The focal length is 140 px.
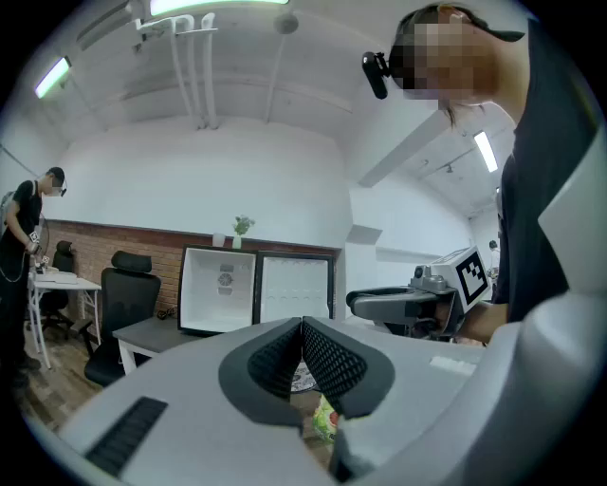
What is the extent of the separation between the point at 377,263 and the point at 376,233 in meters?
0.36

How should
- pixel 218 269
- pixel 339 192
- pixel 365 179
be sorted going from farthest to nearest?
pixel 339 192 > pixel 365 179 > pixel 218 269

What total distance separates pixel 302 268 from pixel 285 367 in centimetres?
67.2

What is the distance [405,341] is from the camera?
57mm

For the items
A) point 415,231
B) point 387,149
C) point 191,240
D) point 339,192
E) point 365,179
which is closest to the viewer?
point 387,149

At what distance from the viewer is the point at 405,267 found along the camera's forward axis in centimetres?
182.6

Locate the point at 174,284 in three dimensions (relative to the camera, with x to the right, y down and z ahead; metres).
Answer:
(-1.220, 0.390, 1.065)

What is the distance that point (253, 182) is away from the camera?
1375 mm

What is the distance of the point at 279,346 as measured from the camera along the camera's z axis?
0.08 meters

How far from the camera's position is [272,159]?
4.923ft

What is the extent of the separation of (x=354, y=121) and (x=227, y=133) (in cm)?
164.4

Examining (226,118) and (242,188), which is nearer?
(242,188)

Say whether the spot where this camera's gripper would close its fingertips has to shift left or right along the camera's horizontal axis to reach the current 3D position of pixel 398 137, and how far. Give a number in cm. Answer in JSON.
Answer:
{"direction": "right", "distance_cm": 81.2}

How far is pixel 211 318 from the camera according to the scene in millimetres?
776

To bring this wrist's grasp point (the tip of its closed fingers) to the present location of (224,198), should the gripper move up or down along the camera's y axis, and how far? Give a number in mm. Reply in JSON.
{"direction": "up", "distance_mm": 485}

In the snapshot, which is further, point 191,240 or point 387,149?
point 191,240

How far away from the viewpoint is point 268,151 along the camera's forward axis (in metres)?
1.51

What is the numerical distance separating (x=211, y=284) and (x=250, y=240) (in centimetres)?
54.4

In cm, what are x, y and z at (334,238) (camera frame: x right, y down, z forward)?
(32.6, -4.9, 149.1)

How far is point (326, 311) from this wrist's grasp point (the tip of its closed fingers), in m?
0.69

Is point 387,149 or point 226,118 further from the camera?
point 226,118

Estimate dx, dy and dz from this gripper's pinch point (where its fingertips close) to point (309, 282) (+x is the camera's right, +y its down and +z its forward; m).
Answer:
(0.025, 0.153, 0.630)

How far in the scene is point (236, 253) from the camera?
2.389 feet

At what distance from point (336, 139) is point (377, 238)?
1649mm

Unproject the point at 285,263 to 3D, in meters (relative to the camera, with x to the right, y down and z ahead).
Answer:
(-0.091, 0.105, 0.735)

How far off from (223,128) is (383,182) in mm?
2393

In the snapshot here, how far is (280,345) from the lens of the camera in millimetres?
77
